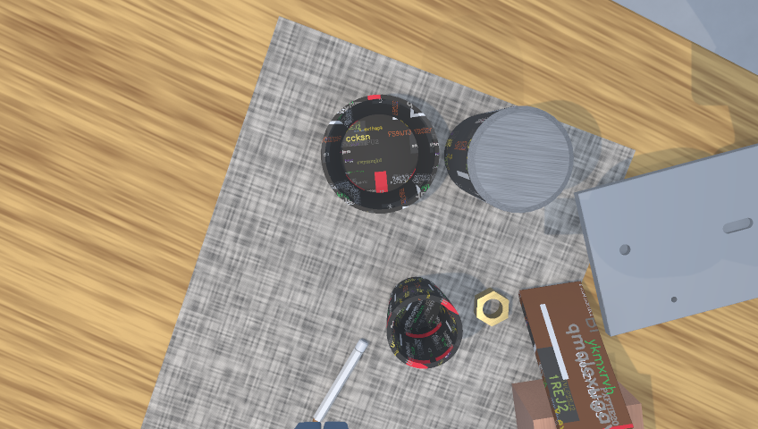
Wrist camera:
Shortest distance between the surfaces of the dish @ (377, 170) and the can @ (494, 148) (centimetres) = 0.7
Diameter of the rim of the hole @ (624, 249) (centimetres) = 0.9
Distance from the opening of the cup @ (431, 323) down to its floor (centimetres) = 6.9
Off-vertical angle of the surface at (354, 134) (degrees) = 90
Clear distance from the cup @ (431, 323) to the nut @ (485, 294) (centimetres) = 2.5
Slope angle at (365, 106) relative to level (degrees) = 73
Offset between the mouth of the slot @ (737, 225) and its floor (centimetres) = 0.4
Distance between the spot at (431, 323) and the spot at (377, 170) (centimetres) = 13.3
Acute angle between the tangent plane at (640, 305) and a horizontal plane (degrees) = 0
